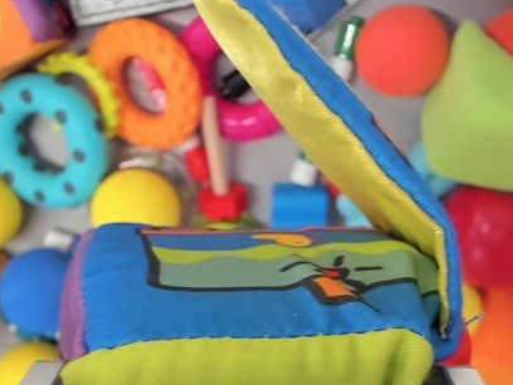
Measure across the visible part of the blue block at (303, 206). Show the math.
Real span ≈ 4.2 cm
Edge pixels: (273, 205), (329, 208)
Span in pixels = √((329 − 273)² + (208 − 205)²) = 56 px
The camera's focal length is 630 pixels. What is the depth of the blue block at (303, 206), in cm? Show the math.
Distance from the camera = focal length × real span ÷ span in pixels = 630 × 4.2 ÷ 56 = 47.2 cm
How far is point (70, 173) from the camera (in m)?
0.441
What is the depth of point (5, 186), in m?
0.467
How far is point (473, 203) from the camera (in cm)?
44.0
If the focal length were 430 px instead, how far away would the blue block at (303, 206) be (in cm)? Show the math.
Distance from the camera = focal length × real span ÷ span in pixels = 430 × 4.2 ÷ 56 = 32.2 cm
